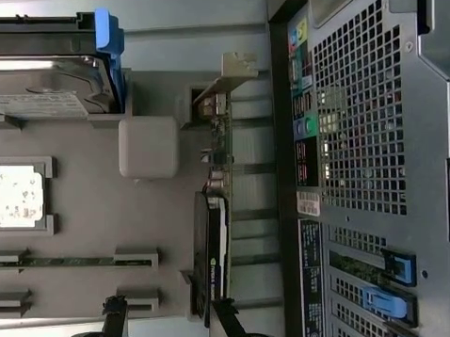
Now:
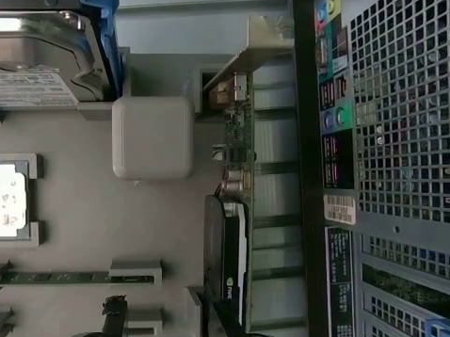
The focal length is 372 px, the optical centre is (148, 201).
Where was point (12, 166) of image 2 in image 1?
[31, 167]
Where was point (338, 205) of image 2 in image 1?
[307, 200]
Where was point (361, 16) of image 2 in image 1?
[321, 44]
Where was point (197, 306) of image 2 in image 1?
[187, 285]
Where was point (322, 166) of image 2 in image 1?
[295, 167]
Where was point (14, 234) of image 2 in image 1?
[32, 225]
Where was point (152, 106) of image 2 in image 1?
[148, 124]
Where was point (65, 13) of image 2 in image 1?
[85, 57]
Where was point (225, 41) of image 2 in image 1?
[213, 60]
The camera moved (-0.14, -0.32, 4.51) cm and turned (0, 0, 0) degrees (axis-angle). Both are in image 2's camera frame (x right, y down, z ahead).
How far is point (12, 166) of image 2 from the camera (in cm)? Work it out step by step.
Same point in image 1: (31, 167)
Lens distortion: small
Without the rotation = (31, 167) rotated by (0, 0, 0) degrees = (31, 167)
Disparity in x = 31 - 12 = 19 px
Pixels from centre = 31 - 148 = -117 px
Depth = (focal length * move right - pixels from centre * move ahead) / disparity = (372 * (-0.14) - (-117) * 4.51) / 19 = (-52.08 - (-527.67)) / 19 = 475.59 / 19 = 25.0 cm
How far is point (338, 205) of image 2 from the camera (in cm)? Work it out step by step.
Same point in image 1: (307, 200)
Lens distortion: small
Without the rotation = (307, 200) rotated by (0, 0, 0) degrees = (307, 200)
Disparity in x = 307 - 338 = -31 px
Pixels from centre = 307 - 148 = 159 px
Depth = (focal length * move right - pixels from centre * move ahead) / disparity = (372 * (-0.14) - 159 * 4.51) / (-31) = (-52.08 - 717.09) / (-31) = -769.17 / (-31) = 24.8 cm
